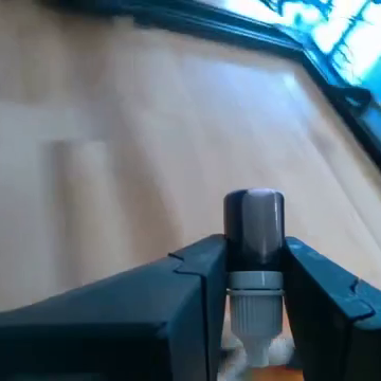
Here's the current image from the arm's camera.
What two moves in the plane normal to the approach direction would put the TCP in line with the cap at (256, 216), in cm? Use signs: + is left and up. (0.1, 1.3)
